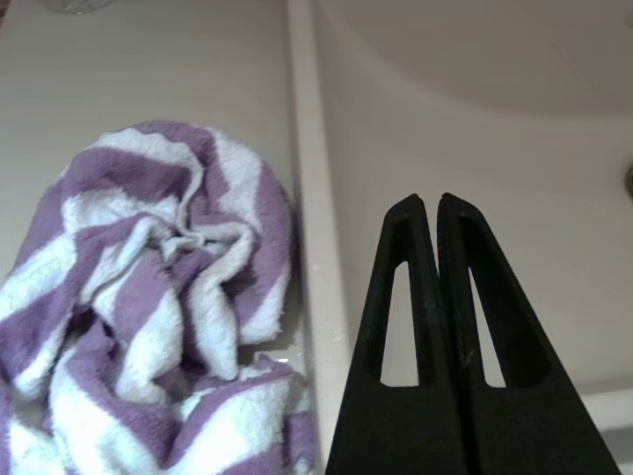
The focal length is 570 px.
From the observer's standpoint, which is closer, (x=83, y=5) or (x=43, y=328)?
(x=43, y=328)

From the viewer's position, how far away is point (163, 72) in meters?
0.438

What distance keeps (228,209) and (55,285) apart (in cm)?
8.7

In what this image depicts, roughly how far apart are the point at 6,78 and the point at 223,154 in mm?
213

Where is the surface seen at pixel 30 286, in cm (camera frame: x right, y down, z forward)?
(-13.0, 2.2, 27.7)

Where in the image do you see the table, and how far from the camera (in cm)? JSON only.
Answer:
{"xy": [169, 48], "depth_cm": 45.4}

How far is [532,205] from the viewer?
40.7cm

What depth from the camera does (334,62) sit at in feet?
1.355

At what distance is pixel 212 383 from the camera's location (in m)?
0.271

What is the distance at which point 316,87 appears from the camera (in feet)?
1.137

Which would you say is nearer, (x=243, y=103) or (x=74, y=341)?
(x=74, y=341)

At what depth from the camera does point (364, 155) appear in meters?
0.405

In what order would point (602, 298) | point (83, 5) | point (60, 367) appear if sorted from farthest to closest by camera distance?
1. point (83, 5)
2. point (602, 298)
3. point (60, 367)

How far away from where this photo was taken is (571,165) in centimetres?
43.6

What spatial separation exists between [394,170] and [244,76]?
0.132 m

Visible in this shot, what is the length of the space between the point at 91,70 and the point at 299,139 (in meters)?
0.205

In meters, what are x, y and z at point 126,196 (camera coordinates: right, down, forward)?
(-0.098, -0.021, 0.312)

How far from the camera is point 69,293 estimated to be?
0.883ft
